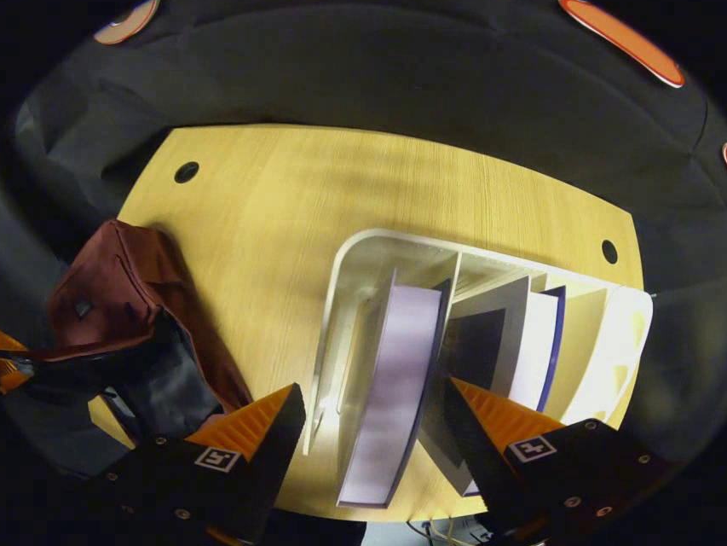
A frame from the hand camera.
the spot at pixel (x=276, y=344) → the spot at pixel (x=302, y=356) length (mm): 41
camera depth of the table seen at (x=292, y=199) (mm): 405
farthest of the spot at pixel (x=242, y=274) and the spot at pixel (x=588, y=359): spot at pixel (x=242, y=274)
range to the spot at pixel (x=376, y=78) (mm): 253
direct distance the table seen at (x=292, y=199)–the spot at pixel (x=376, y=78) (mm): 241
